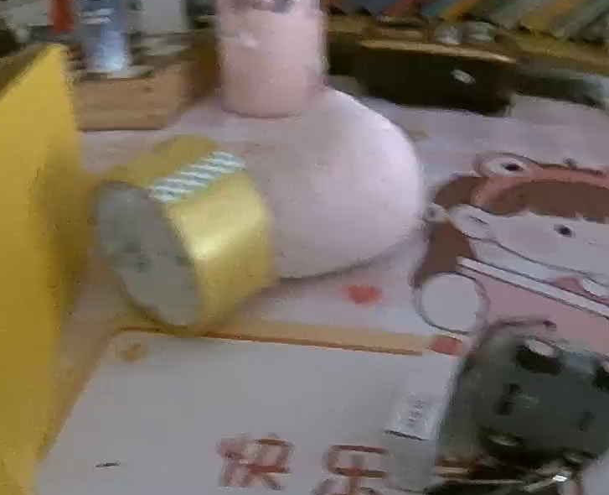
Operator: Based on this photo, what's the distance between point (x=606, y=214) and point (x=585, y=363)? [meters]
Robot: around 0.211 m
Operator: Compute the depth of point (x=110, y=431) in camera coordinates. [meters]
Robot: around 0.247 m
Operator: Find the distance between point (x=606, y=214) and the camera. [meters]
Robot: around 0.375 m
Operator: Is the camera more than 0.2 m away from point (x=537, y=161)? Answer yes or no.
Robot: yes
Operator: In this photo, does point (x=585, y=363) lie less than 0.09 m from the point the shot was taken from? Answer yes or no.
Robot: no
